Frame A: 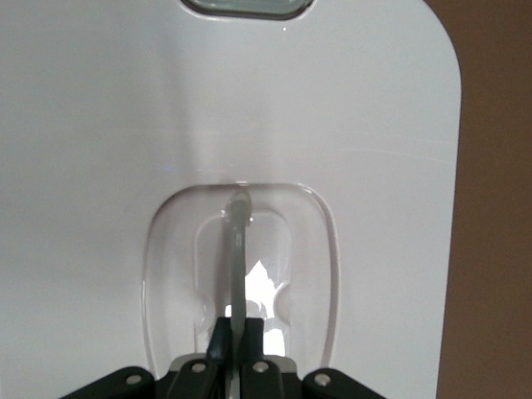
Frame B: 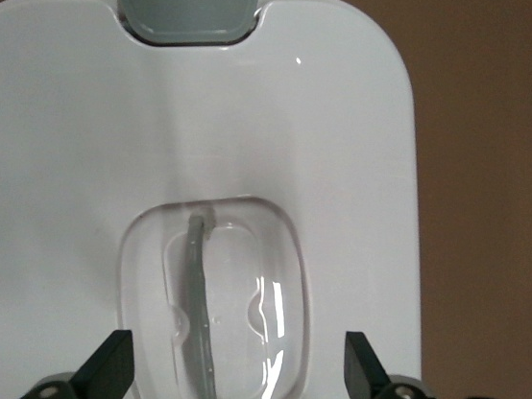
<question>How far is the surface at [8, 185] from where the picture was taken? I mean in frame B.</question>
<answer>0.167 m</answer>
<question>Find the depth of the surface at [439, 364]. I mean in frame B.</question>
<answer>0.394 m</answer>
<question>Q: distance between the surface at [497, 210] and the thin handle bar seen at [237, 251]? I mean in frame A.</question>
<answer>0.352 m</answer>
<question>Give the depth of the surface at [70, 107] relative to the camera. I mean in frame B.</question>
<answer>0.169 m</answer>
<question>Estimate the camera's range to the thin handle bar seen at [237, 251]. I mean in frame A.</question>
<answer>0.181 m</answer>
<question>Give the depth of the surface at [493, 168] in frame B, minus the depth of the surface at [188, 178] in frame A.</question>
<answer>0.205 m</answer>
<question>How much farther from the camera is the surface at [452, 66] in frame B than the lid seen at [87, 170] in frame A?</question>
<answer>0.198 m</answer>
